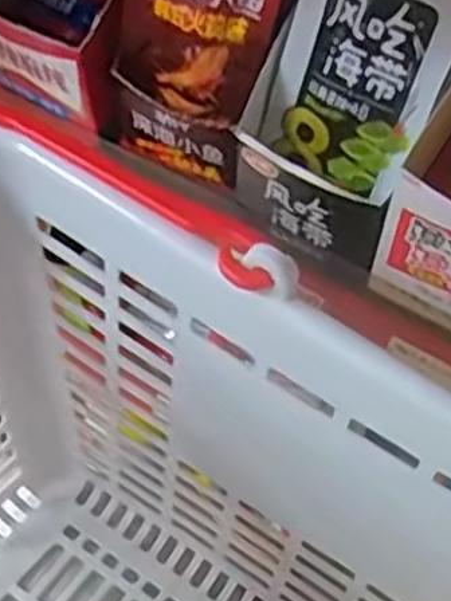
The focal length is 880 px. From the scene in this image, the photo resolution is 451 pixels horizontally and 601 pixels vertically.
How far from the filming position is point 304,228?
41.4 centimetres

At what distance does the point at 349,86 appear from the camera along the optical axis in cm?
38.5

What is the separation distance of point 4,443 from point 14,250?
0.12 metres

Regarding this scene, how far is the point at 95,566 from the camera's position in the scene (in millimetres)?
457

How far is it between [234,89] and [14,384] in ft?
0.57

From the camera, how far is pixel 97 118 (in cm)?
44.9

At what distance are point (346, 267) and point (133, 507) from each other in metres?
0.17

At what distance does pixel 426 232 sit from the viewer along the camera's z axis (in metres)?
0.37

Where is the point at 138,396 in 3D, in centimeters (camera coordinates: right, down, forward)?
(-3.8, 4.3, 39.2)

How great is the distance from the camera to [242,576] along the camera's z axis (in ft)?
1.45

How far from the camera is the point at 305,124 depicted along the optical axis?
0.40 meters

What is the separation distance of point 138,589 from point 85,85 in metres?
0.25

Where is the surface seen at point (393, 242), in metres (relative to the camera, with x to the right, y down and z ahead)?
(0.073, -0.025, 0.386)

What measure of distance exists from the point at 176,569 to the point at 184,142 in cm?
21.7

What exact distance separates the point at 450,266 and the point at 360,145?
6.7 cm

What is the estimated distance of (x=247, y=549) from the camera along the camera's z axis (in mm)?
421

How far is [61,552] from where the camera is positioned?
46.1 cm

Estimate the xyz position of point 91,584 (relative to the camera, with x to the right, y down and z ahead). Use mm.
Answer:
(-70, 148, 452)
